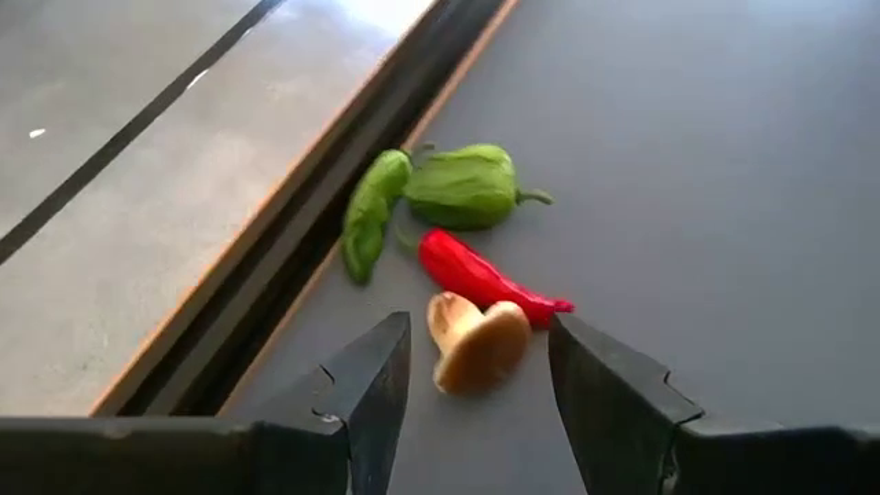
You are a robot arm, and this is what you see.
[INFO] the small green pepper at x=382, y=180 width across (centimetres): 1.5
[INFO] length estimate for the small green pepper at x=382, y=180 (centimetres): 4.7
